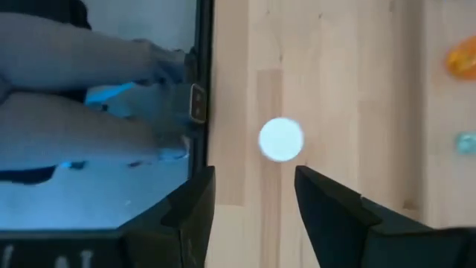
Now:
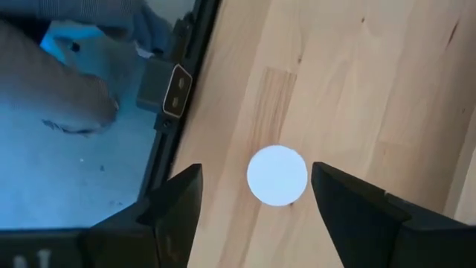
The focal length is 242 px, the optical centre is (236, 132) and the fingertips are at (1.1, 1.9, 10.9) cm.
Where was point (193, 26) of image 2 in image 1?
[197, 56]
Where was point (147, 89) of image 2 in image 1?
[177, 105]
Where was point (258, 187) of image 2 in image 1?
[272, 150]
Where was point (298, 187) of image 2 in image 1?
[299, 143]
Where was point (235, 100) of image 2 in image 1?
[241, 100]
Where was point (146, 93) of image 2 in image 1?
[177, 107]
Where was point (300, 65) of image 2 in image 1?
[282, 62]
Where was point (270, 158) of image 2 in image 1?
[277, 129]
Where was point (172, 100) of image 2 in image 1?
[195, 110]
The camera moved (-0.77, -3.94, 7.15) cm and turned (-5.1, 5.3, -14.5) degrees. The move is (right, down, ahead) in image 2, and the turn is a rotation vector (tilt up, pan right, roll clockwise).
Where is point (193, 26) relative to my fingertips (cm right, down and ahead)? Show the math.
Same point in image 1: (197, 56)
Lens distortion: small
With the camera's turn undone = (197, 56) rotated by (5.1, -5.3, 14.5) degrees = (196, 20)
Parallax in y = 20 - 26 = -6 px, too small to triangulate
Estimated depth ~ 25.8 cm
Right of the camera = (x - centre x) * depth / focal length = (193 - 236) * 25.8 / 242 = -4.6 cm
Down from the camera = (y - centre y) * depth / focal length = (26 - 132) * 25.8 / 242 = -11.3 cm
Offset = (right, down, depth) - fingertips = (-4.6, -11.3, 25.8) - (1.1, 1.9, 10.9) = (-5.7, -13.2, 14.9) cm
Between the fingers? no
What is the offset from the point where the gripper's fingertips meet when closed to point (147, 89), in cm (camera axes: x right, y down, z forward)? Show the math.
Same point in image 1: (177, 105)
Lens distortion: small
With the camera's turn undone = (177, 105) rotated by (5.1, -5.3, 14.5) degrees = (164, 65)
Parallax in y = 65 - 89 = -24 px
Pixels from centre = 65 - 132 = -67 px
Depth = (focal length * move down - pixels from centre * move ahead) / parallax = (242 * (-3.94) - (-67) * 7.15) / (-24) = (-953.48 - (-479.05)) / (-24) = -474.43 / (-24) = 19.8 cm
Right of the camera = (x - centre x) * depth / focal length = (147 - 236) * 19.8 / 242 = -7.3 cm
Down from the camera = (y - centre y) * depth / focal length = (89 - 132) * 19.8 / 242 = -3.5 cm
Offset = (right, down, depth) - fingertips = (-7.3, -3.5, 19.8) - (1.1, 1.9, 10.9) = (-8.4, -5.4, 8.9) cm
Between the fingers? no
